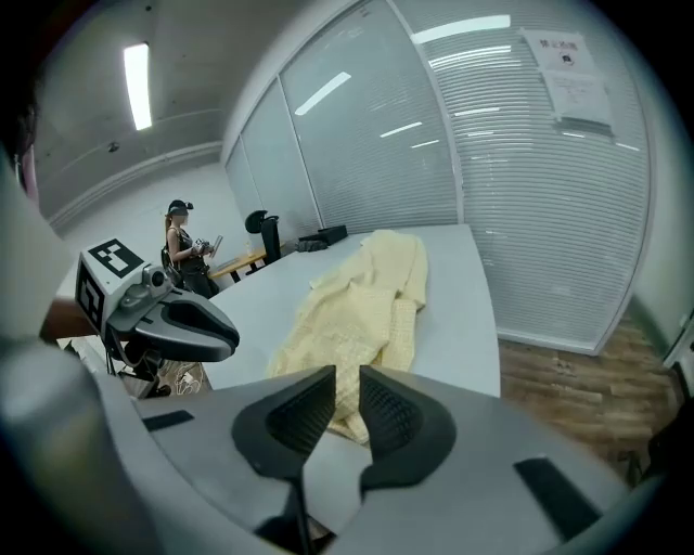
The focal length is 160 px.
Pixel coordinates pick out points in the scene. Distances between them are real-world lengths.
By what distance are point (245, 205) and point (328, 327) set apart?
2.979 meters

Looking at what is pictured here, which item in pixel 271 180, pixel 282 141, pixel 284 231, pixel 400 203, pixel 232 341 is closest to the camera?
pixel 232 341

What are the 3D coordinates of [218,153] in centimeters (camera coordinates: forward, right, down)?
(215.8, -244.5, -241.6)

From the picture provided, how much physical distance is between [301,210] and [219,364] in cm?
153.1

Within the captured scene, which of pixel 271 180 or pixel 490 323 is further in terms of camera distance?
pixel 271 180

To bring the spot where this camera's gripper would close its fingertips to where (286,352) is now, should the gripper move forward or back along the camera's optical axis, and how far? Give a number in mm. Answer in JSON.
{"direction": "forward", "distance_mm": 118}

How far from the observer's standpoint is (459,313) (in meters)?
0.229

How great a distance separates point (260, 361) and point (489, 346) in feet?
1.135

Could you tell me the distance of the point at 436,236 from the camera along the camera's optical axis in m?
0.595

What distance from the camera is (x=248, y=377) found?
0.718ft

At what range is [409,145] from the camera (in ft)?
2.294

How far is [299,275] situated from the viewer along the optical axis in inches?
23.14

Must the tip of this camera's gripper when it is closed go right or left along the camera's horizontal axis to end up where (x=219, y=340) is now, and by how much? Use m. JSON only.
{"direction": "left", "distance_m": 0.125}

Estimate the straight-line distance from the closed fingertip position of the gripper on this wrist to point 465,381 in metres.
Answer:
0.151

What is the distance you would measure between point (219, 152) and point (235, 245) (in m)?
1.857

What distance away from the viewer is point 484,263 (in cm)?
73.5

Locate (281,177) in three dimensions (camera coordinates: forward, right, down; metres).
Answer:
(1.460, -0.679, -1.065)

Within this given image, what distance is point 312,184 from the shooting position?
49.68 inches

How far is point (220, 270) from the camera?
4.804ft

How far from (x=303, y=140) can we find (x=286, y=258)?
1.025 metres

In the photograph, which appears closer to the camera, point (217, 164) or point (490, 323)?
point (490, 323)

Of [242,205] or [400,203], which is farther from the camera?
[242,205]

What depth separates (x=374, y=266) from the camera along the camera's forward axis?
0.434 m

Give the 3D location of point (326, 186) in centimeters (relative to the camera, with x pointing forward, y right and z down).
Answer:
(118.4, -16.1, -73.7)

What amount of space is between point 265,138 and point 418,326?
216.6 centimetres

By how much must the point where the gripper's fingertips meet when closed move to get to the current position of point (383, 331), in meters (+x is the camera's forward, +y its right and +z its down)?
(0.117, 0.058, 0.019)

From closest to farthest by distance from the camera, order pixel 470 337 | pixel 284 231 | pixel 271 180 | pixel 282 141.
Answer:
pixel 470 337, pixel 282 141, pixel 271 180, pixel 284 231
